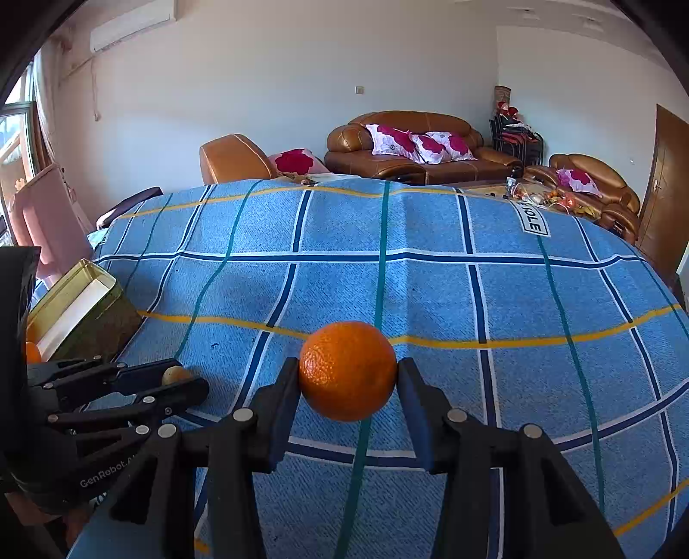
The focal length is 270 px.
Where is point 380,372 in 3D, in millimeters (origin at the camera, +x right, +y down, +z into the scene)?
(14, 32, 106)

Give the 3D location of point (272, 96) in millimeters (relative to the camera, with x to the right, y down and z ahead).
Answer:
(-675, -1812, 1817)

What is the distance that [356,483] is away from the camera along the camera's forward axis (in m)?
0.110

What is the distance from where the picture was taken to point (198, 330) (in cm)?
19.4

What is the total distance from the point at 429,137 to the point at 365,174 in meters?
1.006

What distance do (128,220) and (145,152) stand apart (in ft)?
7.215

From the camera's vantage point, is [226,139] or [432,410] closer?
[432,410]

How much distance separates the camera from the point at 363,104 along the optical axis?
7.252ft

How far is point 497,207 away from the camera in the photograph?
22.1 centimetres

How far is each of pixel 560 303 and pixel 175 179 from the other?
8.665 ft

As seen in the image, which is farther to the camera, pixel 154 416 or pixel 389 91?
pixel 389 91

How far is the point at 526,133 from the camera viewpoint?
92.39 inches

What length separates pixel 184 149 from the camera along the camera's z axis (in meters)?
1.737

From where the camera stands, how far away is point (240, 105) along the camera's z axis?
1750 mm

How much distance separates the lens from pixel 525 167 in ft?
7.755

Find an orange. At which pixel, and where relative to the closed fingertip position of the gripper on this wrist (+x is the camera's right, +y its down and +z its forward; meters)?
(348,371), offset (-0.001, -0.007, -0.027)

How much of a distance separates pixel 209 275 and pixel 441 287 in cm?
21.5

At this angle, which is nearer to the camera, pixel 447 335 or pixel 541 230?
pixel 447 335
